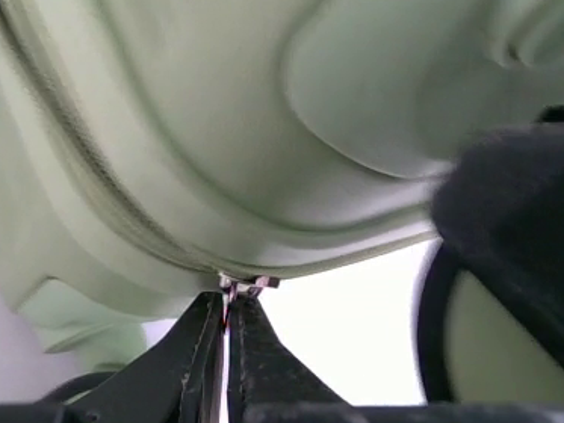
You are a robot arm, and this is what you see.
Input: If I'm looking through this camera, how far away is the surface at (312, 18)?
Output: 8.5 centimeters
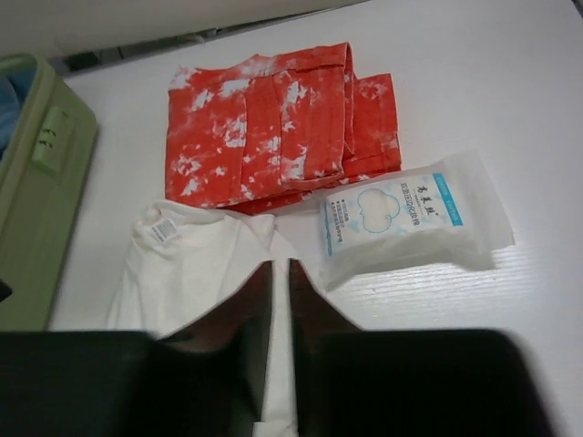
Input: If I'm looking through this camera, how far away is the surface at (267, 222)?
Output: 39.0 centimeters
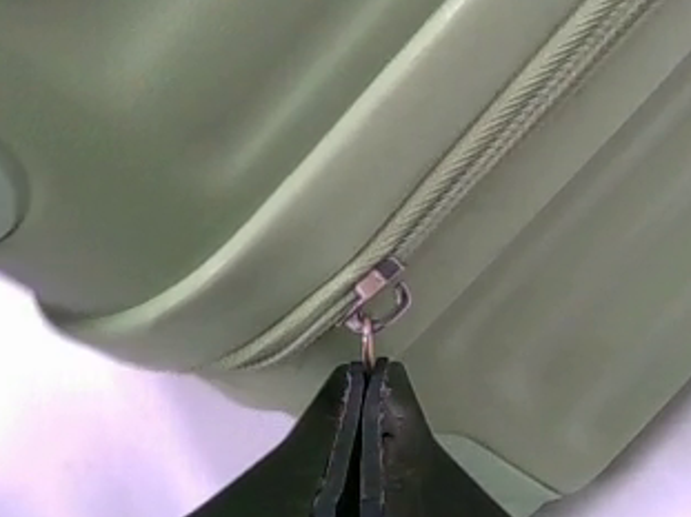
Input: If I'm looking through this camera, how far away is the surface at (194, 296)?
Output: 13.7 centimeters
